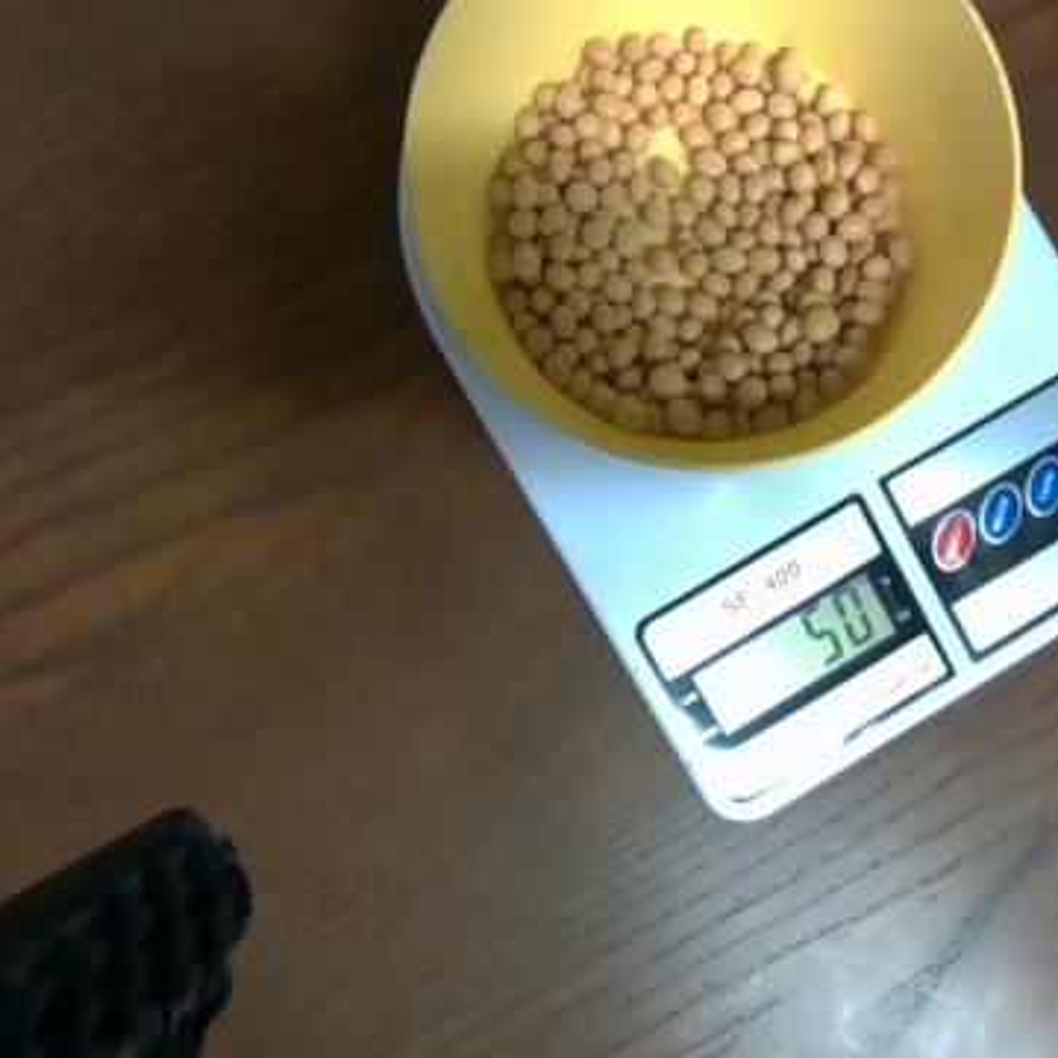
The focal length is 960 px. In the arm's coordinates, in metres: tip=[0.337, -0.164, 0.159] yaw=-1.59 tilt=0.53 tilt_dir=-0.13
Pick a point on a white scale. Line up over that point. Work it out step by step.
White scale: pixel (821, 589)
Going straight down, the gripper lands at: (618, 700)
Gap right in the image ≈ 0.051 m
Gap up in the image ≈ 0.031 m
Image right, in the arm's axes = (cos(yaw), sin(yaw)) = (cos(-1.59), sin(-1.59)) = (-0.019, -1.000)
Image up, in the arm's axes = (-sin(yaw), cos(yaw)) = (1.000, -0.019)
Move = gap right × image right + gap up × image up = 0.051 × (-0.019, -1.000) + 0.031 × (1.000, -0.019) = (0.030, -0.052) m
New position = tip + move = (0.337, -0.164) + (0.030, -0.052) = (0.367, -0.216) m
Length of the move = √(0.030² + (-0.052)²) = 0.060 m
Lined up already (within 0.02 m)? 0.060 ≥ 0.02, so no
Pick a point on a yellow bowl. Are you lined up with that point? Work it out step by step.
Yellow bowl: pixel (906, 54)
Going straight down, the gripper lands at: (618, 700)
Gap right in the image ≈ 0.061 m
Gap up in the image ≈ 0.149 m
Image right, in the arm's axes = (cos(yaw), sin(yaw)) = (cos(-1.59), sin(-1.59)) = (-0.019, -1.000)
Image up, in the arm's axes = (-sin(yaw), cos(yaw)) = (1.000, -0.019)
Move = gap right × image right + gap up × image up = 0.061 × (-0.019, -1.000) + 0.149 × (1.000, -0.019) = (0.148, -0.064) m
New position = tip + move = (0.337, -0.164) + (0.148, -0.064) = (0.485, -0.228) m
Length of the move = √(0.148² + (-0.064)²) = 0.161 m
Lined up (within 0.02 m)? 0.161 ≥ 0.02, so no
